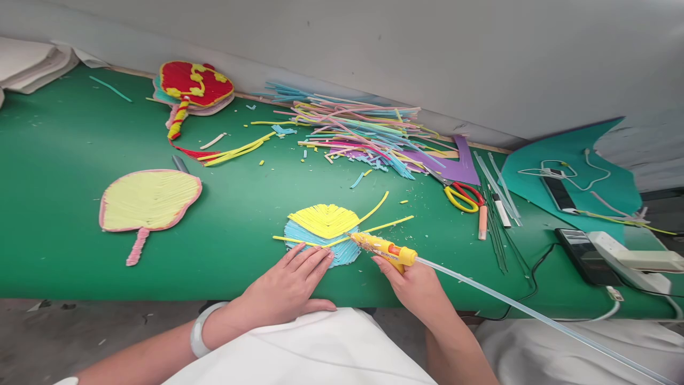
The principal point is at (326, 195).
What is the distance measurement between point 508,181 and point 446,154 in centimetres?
22.6

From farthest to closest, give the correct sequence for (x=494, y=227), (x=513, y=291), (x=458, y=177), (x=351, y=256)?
(x=458, y=177)
(x=494, y=227)
(x=513, y=291)
(x=351, y=256)

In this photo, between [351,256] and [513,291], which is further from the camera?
[513,291]

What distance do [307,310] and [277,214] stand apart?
0.202 meters

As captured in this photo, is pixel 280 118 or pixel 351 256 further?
pixel 280 118

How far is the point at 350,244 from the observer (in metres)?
0.314

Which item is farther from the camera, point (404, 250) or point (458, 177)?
point (458, 177)

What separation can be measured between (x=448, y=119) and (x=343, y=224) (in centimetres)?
58.0

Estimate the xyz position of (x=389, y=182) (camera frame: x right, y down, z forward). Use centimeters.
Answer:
(15.6, -4.1, 41.4)

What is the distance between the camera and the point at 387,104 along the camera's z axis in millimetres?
476

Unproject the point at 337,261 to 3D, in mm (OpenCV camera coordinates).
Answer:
(20, 156, 296)

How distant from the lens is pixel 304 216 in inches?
12.60

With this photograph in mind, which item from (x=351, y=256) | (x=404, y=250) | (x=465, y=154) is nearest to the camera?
(x=404, y=250)

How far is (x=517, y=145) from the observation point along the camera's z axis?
24.74 inches

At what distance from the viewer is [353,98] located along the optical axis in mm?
454

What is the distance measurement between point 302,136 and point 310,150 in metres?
0.063

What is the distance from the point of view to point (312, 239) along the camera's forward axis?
0.304 metres

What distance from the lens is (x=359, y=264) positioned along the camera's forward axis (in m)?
0.301

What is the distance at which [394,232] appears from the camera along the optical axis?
0.352 metres

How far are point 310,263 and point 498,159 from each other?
740mm

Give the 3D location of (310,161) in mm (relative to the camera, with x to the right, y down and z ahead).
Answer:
(-37, -104, 396)

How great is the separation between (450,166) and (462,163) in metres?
0.061

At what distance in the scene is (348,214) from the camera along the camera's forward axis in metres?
0.337
